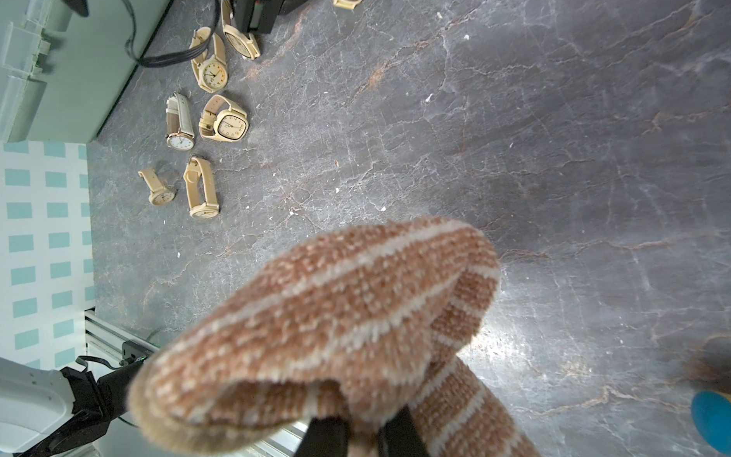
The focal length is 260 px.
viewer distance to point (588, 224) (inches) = 7.0
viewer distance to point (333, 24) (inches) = 9.9
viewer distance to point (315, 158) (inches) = 10.7
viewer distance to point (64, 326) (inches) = 22.2
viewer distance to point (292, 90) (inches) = 11.1
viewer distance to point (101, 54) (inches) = 14.7
